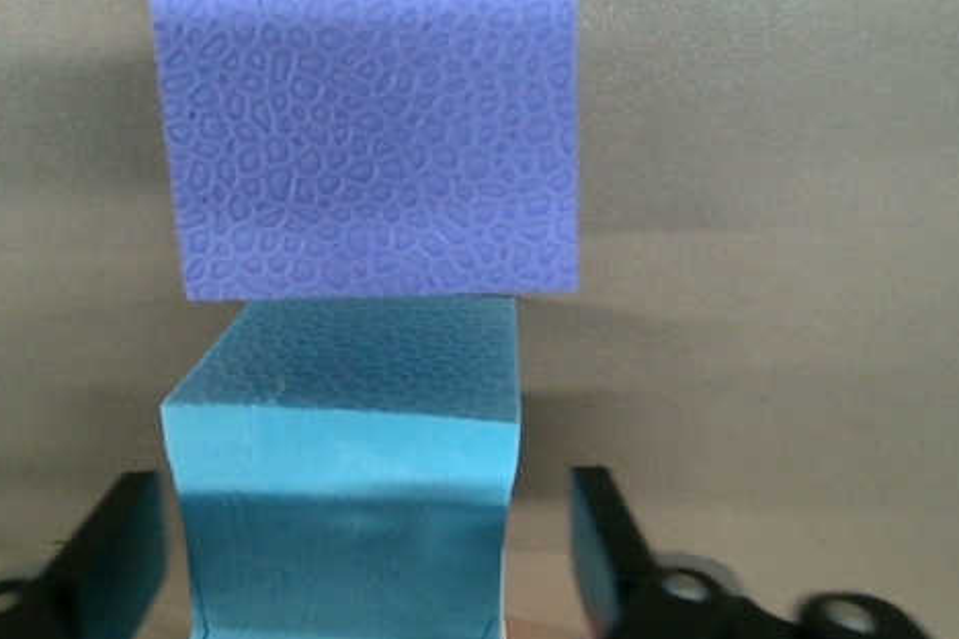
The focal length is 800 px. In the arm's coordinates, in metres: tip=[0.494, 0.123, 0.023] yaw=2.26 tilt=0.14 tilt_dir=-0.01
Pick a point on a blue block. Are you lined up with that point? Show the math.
Blue block: at (347, 508)
Going straight down, the gripper lands at: (368, 502)
Offset right in the picture ~ 0.003 m
Offset up in the picture ~ 0.024 m
Picture right, in the arm's axes = (cos(yaw), sin(yaw)) = (cos(2.26), sin(2.26)) = (-0.636, 0.772)
Picture up, in the arm's axes = (-sin(yaw), cos(yaw)) = (-0.772, -0.636)
Move = offset right * picture right + offset up * picture up = 0.003 * (-0.636, 0.772) + 0.024 * (-0.772, -0.636) = (-0.020, -0.013) m
Goal = tip + move = (0.494, 0.123) + (-0.020, -0.013) = (0.474, 0.110) m
Length of the move = sqrt((-0.020)**2 + (-0.013)**2) = 0.024 m
Lined up (within 0.02 m)? 0.024 >= 0.02, so no
